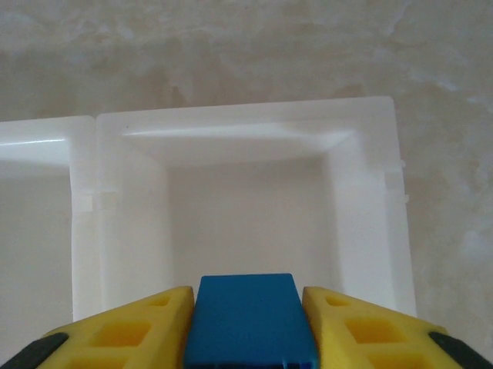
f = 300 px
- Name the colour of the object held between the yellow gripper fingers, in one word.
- Blue
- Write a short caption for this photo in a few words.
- Gripper holding blue block over white container
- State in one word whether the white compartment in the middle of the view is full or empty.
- Empty
